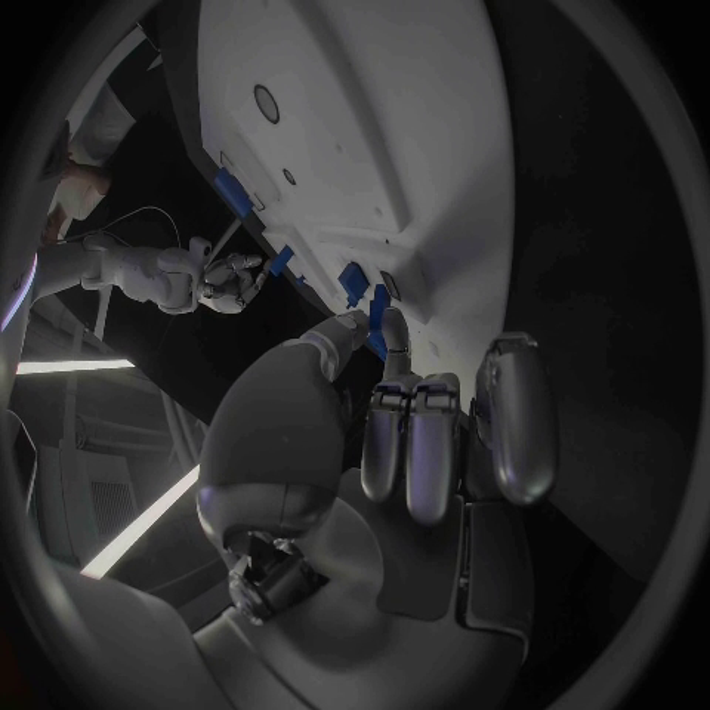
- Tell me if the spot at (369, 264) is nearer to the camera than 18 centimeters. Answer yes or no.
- yes
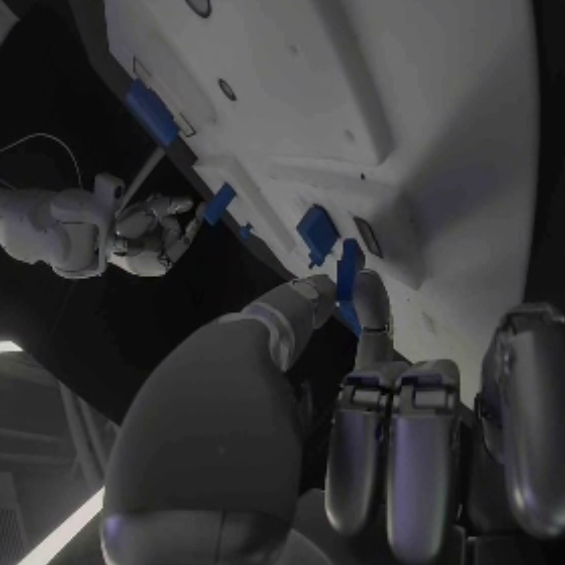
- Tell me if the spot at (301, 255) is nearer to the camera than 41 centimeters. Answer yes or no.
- yes
